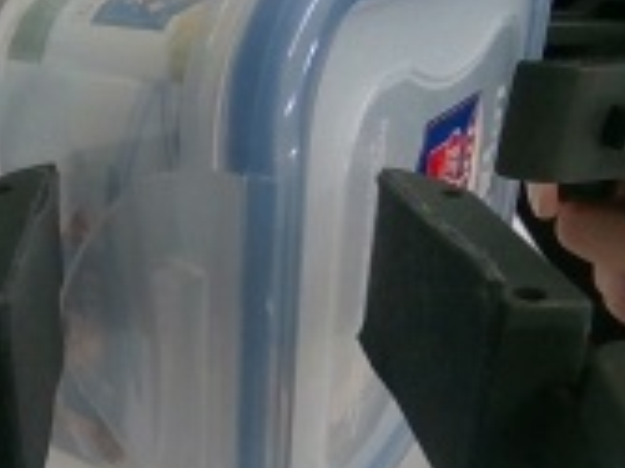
> What's the distance from my viewpoint to the surface at (286, 196)?
around 9.8 centimetres
> What's the distance from my viewpoint to the surface at (76, 20)?
around 11.6 centimetres
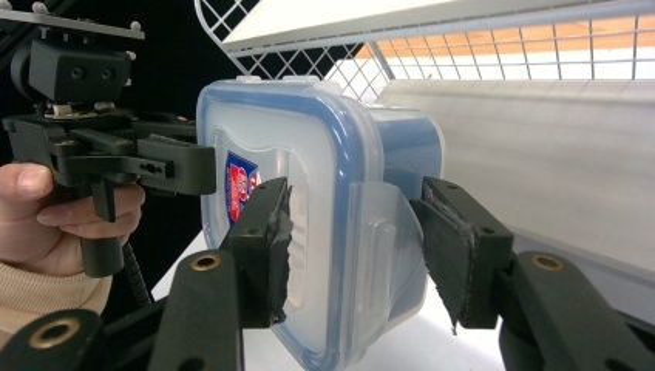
> What's the distance from my viewpoint to the surface at (48, 142)?
around 16.7 centimetres
> What's the distance from my viewpoint to the surface at (485, 150)?
around 30.8 centimetres
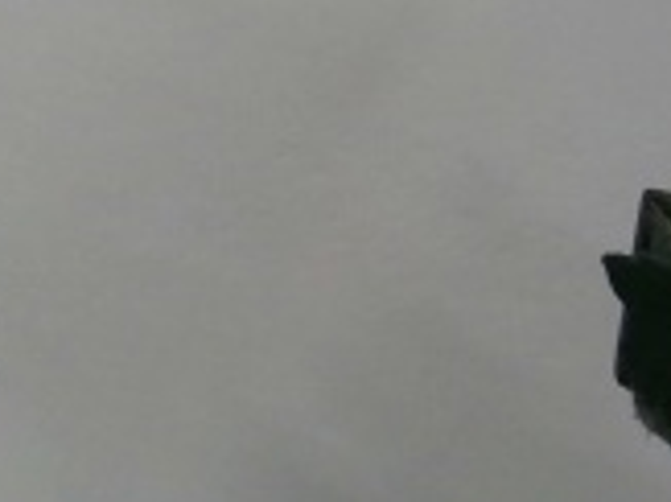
> What's the distance from my viewpoint to the surface at (117, 109)?
around 19.5 centimetres
> What's the distance from my viewpoint to the surface at (648, 63)?
around 20.4 centimetres
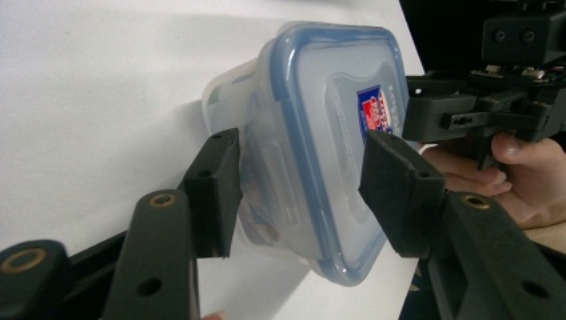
> What's the distance from my viewpoint to the surface at (230, 14)?
around 15.6 centimetres
> What's the distance from my viewpoint to the surface at (15, 140)?
around 7.9 centimetres
